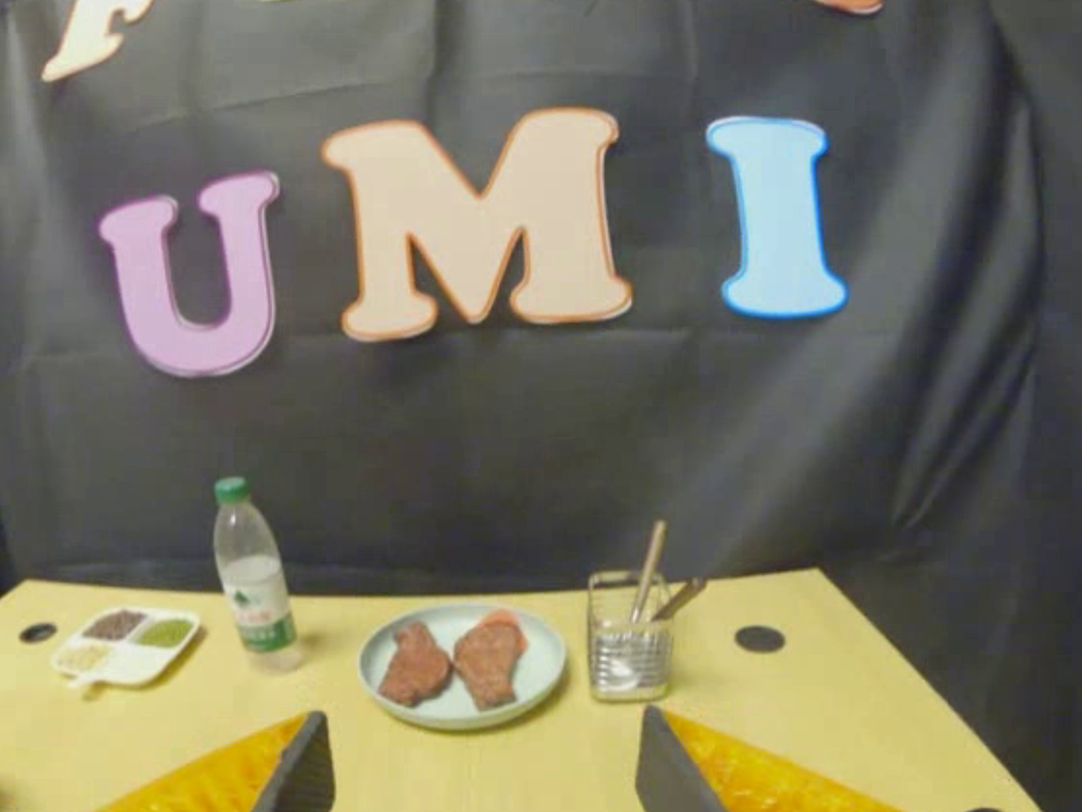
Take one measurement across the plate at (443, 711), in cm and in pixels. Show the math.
Actual span ≈ 20.7 cm
Opposite edges: (360, 667), (564, 667)
Apparent span = 564 − 360 = 204 px
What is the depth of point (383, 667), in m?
0.620
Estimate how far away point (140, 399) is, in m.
0.815
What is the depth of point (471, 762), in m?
0.493
